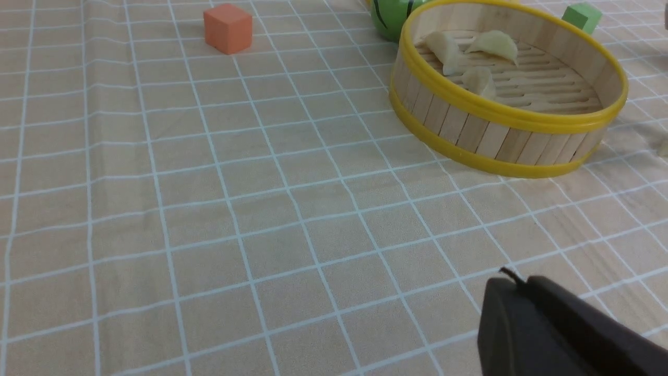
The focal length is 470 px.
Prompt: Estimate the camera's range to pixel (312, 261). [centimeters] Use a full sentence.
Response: Pixel (312, 261) has a depth from the camera of 33.7 cm.

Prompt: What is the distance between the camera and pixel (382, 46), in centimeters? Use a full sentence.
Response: In this image, the depth of pixel (382, 46) is roughly 56.1 cm.

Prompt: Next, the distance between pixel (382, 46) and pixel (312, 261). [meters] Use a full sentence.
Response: The distance from pixel (382, 46) to pixel (312, 261) is 0.325 m.

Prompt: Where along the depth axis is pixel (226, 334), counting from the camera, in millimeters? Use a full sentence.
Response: Pixel (226, 334) lies at roughly 292 mm from the camera.

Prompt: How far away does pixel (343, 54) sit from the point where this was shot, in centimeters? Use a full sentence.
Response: Pixel (343, 54) has a depth from the camera of 53.6 cm.

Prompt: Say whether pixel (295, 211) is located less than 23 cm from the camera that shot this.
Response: Nope

